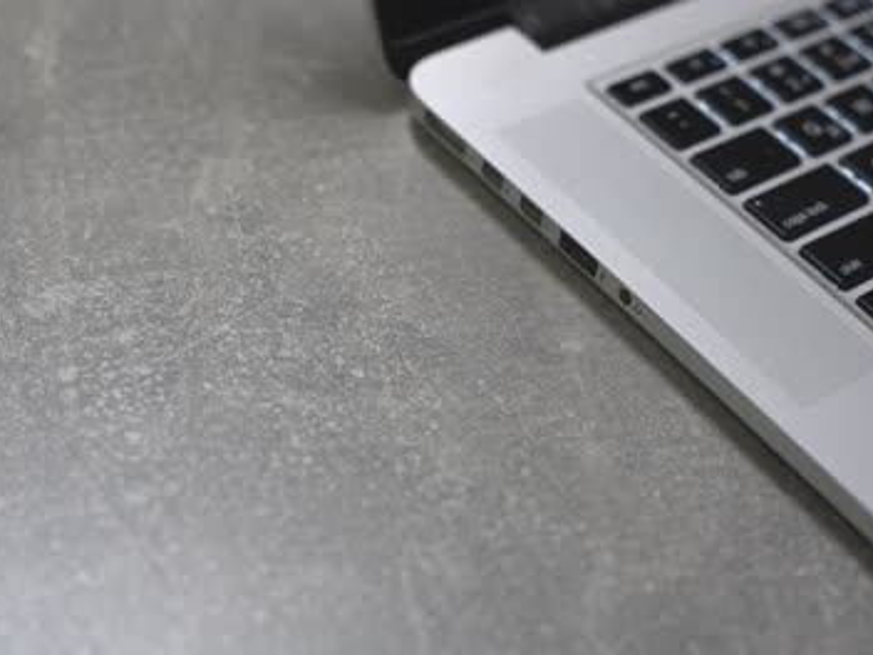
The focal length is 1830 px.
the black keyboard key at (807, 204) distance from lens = 43.4 centimetres
